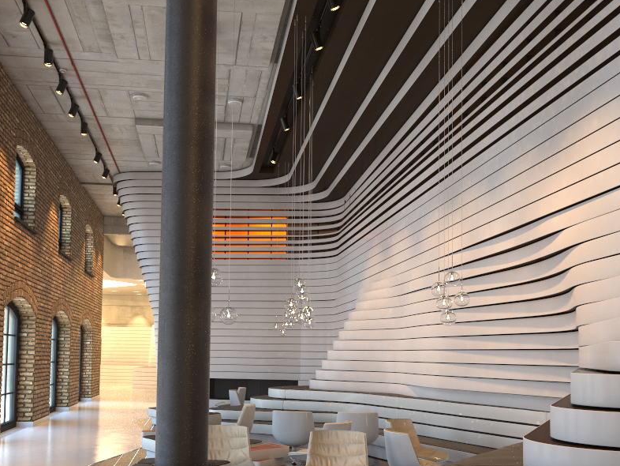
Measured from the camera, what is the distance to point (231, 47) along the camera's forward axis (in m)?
10.6

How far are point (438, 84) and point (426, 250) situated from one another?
2355mm

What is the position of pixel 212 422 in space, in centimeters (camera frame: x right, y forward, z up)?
(-129, 898, -251)

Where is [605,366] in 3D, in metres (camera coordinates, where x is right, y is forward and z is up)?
(1.78, 4.24, -0.81)

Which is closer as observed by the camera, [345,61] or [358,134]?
[345,61]

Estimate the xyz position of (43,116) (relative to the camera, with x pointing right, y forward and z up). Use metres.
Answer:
(-5.26, 13.86, 2.29)

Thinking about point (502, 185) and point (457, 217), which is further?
point (457, 217)

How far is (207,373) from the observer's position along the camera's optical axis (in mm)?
4830

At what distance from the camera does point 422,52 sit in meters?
9.78

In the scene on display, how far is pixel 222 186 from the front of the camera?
17.8 metres

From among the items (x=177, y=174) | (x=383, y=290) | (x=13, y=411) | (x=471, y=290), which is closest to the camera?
(x=177, y=174)

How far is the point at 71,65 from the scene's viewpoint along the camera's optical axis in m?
11.5

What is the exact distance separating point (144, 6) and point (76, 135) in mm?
6377

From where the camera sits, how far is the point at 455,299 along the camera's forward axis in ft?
25.3

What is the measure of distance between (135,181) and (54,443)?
8409mm

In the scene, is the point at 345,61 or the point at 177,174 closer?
the point at 177,174

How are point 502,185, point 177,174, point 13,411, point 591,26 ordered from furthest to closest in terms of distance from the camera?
point 13,411
point 502,185
point 591,26
point 177,174

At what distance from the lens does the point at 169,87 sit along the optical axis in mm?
5110

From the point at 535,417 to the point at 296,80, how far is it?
674cm

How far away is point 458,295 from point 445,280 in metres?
0.25

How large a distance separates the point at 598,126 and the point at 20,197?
437 inches

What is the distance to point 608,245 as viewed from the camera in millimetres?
5758

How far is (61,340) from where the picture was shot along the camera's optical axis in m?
17.5
